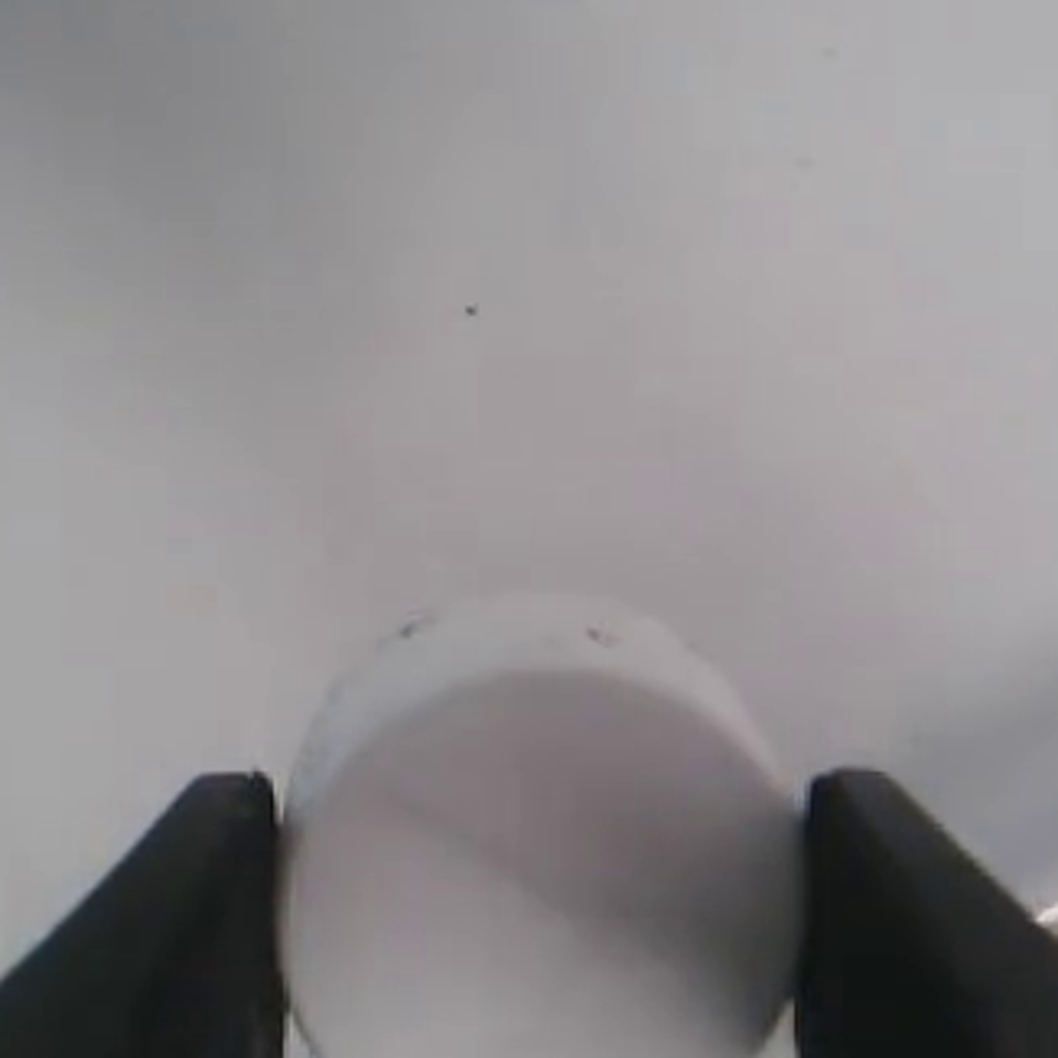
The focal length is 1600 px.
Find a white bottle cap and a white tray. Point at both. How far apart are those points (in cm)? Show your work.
White bottle cap: pixel (535, 919), depth ≈ 9.9 cm
White tray: pixel (561, 183), depth ≈ 19.6 cm
Difference across the image ≈ 6.1 cm
Depth difference = 19.6 - 9.9 = 9.7 cm
Distance = √(difference across the image² + depth difference²) = √(6.1² + 9.7²) = 11.5 cm
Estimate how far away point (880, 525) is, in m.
0.187
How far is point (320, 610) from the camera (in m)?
0.190
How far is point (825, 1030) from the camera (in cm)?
10.9
